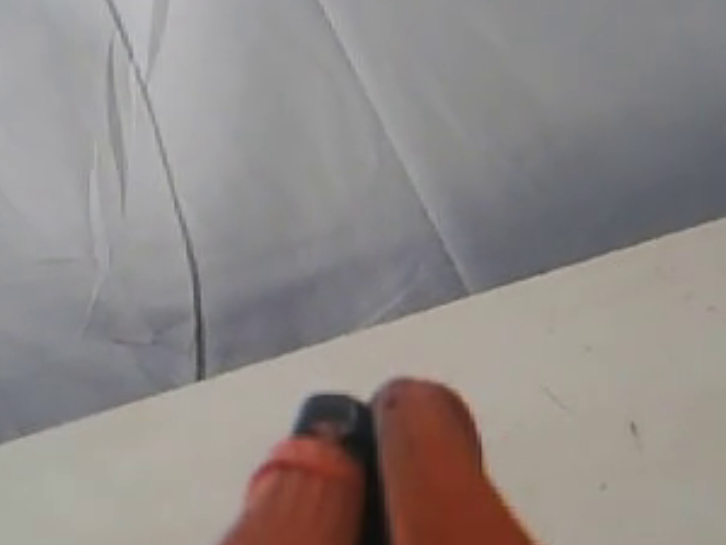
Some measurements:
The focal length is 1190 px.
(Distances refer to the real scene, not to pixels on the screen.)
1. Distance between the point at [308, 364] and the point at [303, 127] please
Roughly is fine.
Approximately 16 centimetres.
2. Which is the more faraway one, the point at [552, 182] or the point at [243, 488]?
The point at [552, 182].
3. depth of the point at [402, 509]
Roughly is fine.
Approximately 9 centimetres.
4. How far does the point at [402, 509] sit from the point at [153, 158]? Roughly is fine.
Approximately 77 centimetres.
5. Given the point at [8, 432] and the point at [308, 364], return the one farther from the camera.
The point at [8, 432].
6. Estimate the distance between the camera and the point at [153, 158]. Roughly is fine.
Approximately 85 centimetres.
